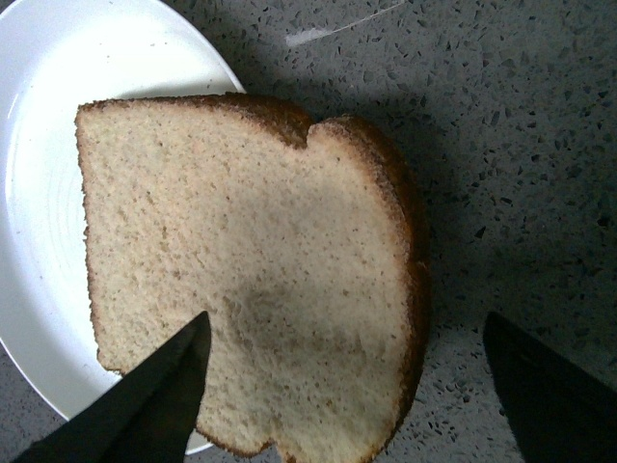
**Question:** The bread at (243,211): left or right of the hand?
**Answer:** Left, no doubt.

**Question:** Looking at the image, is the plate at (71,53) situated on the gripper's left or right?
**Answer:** That's left.

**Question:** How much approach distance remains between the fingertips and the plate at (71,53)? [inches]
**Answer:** Close to 3.7 in.

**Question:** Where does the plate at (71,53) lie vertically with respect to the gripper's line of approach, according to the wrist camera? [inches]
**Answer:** Moving 2.2 in up aligns it.

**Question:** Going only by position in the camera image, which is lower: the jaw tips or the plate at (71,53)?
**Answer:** The jaw tips are lower in the camera image.

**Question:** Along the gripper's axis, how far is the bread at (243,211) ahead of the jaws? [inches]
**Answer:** About 0.7 in along the axis.

